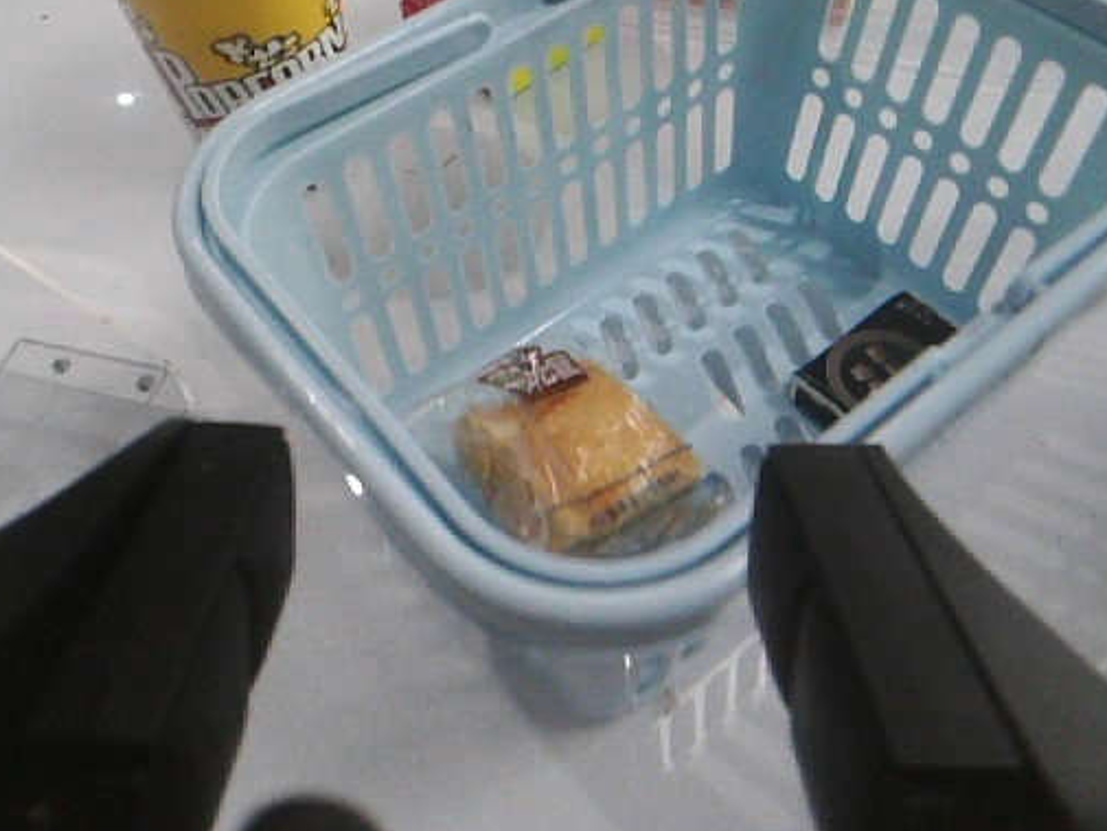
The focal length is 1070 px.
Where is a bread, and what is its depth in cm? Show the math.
Pixel: (571, 461)
Endpoints: (490, 501), (652, 409)
Size in pixels = √((652 - 490)² + (501 - 409)²) = 186 px
Physical size ≈ 7.4 cm
Depth = focal length × physical size / size in pixels = 1070 × 7.4 / 186 = 42.6 cm
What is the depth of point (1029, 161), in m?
0.43
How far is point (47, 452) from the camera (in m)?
0.50
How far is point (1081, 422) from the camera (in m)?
0.48
